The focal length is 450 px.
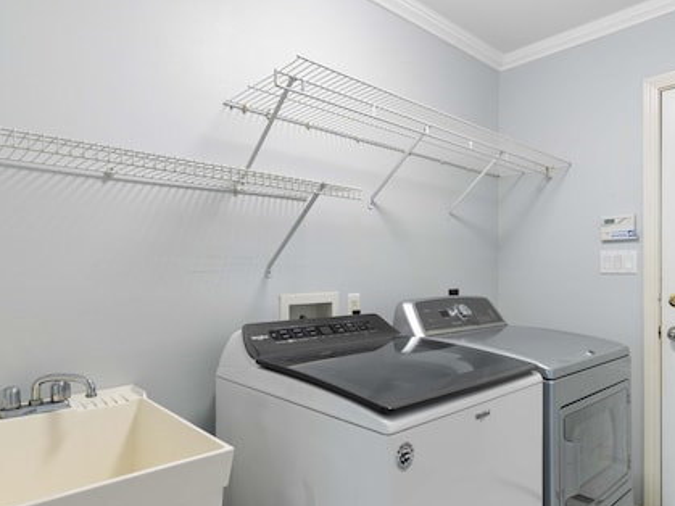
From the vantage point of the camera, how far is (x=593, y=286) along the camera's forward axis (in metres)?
2.54

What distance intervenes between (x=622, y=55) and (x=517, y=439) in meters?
2.23

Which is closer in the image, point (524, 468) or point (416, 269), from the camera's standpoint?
point (524, 468)

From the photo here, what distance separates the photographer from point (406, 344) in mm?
1698

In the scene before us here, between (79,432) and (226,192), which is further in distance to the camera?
(226,192)

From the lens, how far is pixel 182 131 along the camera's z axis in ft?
5.12

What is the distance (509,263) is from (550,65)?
1209 mm

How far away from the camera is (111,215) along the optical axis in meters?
1.39

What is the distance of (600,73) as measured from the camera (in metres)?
2.59

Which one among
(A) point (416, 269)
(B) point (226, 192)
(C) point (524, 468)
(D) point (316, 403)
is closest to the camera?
(D) point (316, 403)

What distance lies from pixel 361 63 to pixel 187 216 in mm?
1147

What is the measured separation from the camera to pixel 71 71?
1.34 meters

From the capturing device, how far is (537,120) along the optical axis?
2.83 m

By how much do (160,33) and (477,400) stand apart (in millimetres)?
1508

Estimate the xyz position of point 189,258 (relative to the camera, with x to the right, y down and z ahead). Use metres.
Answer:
(-0.51, 0.02, 1.55)

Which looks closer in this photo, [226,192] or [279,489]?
[279,489]

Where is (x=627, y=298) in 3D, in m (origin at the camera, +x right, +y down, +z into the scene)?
(1.54, 0.25, 2.41)

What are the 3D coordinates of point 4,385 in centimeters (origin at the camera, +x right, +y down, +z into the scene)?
(-89, 36, 119)

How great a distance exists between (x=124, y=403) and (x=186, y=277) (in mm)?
458

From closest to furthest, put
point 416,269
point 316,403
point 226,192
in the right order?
point 316,403, point 226,192, point 416,269

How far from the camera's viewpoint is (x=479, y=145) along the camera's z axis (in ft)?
8.70

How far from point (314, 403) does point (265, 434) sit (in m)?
0.25

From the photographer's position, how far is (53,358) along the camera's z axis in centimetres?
126
